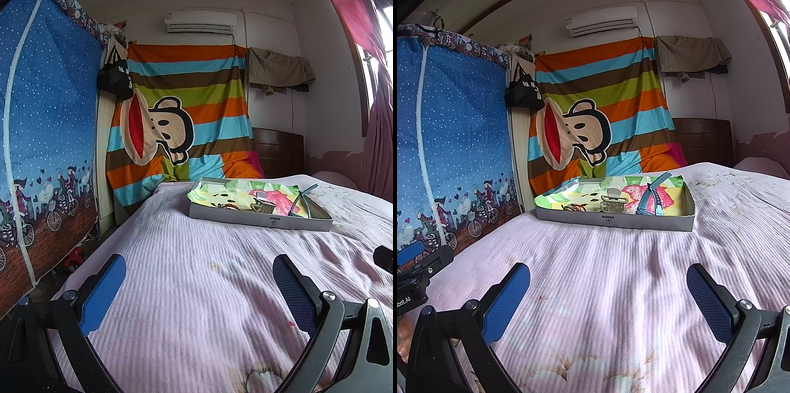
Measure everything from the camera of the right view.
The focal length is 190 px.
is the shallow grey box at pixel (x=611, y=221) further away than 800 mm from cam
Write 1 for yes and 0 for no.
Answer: 0
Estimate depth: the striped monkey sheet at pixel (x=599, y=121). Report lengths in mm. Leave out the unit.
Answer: 1611
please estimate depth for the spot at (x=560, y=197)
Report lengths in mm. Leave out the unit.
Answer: 524
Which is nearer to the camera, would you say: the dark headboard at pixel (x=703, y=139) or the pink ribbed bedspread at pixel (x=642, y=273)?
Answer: pink ribbed bedspread
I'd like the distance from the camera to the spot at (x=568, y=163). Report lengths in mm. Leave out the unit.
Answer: 1440
